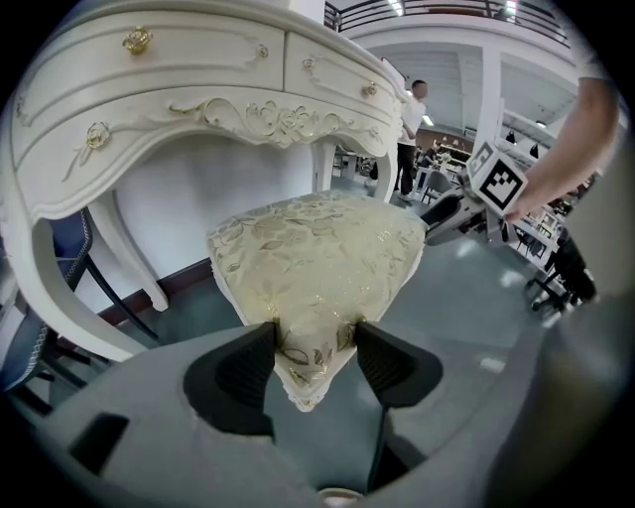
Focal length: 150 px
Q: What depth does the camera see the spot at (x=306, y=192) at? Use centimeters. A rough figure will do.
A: 81 centimeters
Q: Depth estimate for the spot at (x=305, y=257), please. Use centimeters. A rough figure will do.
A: 12 centimeters
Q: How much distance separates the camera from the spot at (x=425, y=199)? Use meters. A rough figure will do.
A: 2.14 meters
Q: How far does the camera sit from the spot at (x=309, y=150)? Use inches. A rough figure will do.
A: 27 inches
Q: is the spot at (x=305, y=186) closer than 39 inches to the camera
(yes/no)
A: yes
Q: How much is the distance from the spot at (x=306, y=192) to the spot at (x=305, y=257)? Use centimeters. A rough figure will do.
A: 77 centimeters
